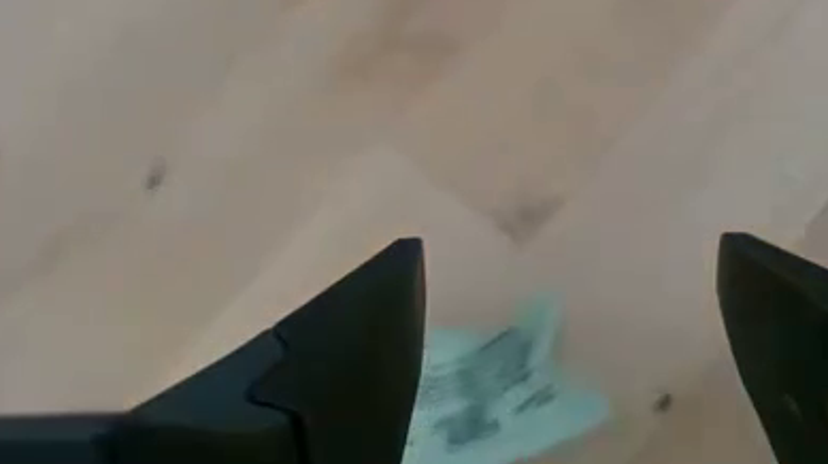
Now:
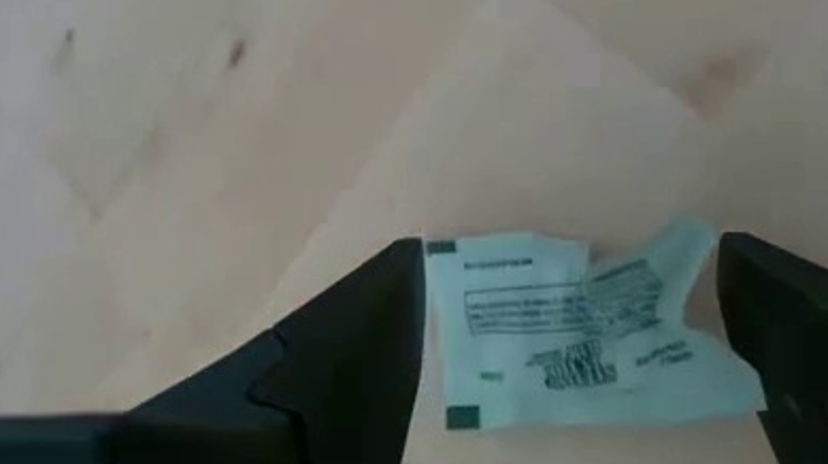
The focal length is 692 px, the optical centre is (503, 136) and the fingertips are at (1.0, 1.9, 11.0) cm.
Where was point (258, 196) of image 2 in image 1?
[153, 300]
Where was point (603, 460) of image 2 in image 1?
out of view
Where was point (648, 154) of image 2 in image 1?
[477, 270]
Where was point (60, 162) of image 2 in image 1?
out of view
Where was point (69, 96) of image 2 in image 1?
out of view
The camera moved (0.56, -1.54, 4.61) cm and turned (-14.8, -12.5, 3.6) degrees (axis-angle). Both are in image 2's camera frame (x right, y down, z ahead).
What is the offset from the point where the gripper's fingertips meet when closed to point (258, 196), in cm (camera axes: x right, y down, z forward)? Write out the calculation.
Same point in image 1: (153, 300)
Lens distortion: small
Corrected for the turn = (153, 300) rotated by (14.8, 12.5, -3.6) degrees = (338, 127)
Disparity in x = 338 - 258 = 80 px
Pixels from centre = 338 - 503 = -165 px
Depth = (focal length × move right - pixels from centre × move ahead) / disparity = (692 × 0.56 - (-165) × 4.61) / 80 = (387.52 - (-760.65)) / 80 = 1148.17 / 80 = 14.4 cm
Right of the camera = (x - centre x) × depth / focal length = (258 - 503) × 14.4 / 692 = -5.1 cm
Down from the camera = (y - centre y) × depth / focal length = (196 - 136) × 14.4 / 692 = 1.2 cm
From the fingertips = (right, down, depth) - fingertips = (-5.1, 1.2, 14.4) - (1.0, 1.9, 11.0) = (-6.1, -0.7, 3.4) cm
Is that point where the fingertips would close? no
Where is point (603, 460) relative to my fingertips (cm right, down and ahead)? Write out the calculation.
Same point in image 1: out of view, so can't triangulate
Estimated depth ≈ 12.2 cm
Right of the camera = (x - centre x) × depth / focal length = (603 - 503) × 12.2 / 692 = 1.8 cm
Down from the camera = (y - centre y) × depth / focal length = (460 - 136) × 12.2 / 692 = 5.7 cm
From the fingertips = (right, down, depth) - fingertips = (1.8, 5.7, 12.2) - (1.0, 1.9, 11.0) = (0.8, 3.8, 1.2) cm
Is that point where the fingertips would close? no
